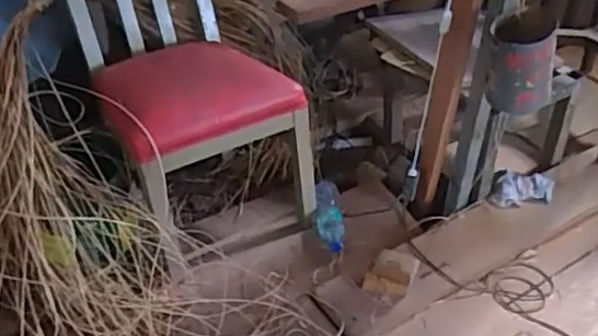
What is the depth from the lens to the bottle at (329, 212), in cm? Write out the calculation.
Edges: (323, 180), (333, 253)
Real span across the view ≈ 21.7 cm
Span in the image = sqrt((333 - 323)^2 + (253 - 180)^2) = 74 px
Focal length ≈ 670 px
Depth = focal length * real span / span in the image = 670 * 21.7 / 74 = 196.5 cm
